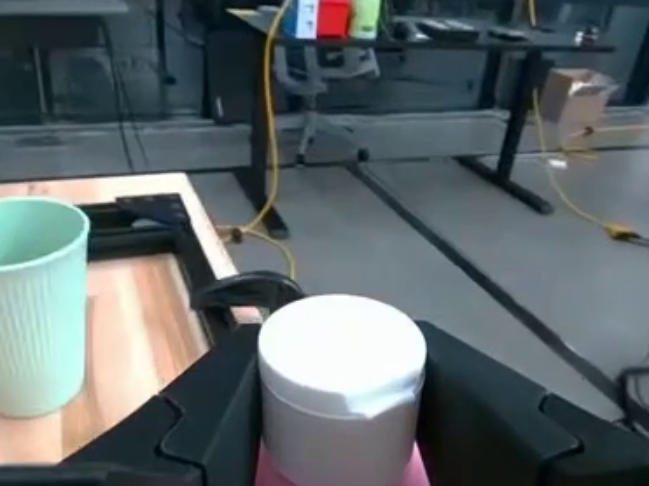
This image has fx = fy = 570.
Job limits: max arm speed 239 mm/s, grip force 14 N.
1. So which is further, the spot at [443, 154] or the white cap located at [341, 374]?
the spot at [443, 154]
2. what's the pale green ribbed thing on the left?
A cup
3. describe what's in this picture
A gripper holds a white-lidded container beside a wooden surface with a pale green cup, with a dark desk, a chair, yellow cables and a cardboard box on a grey floor behind.
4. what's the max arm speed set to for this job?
239 mm/s
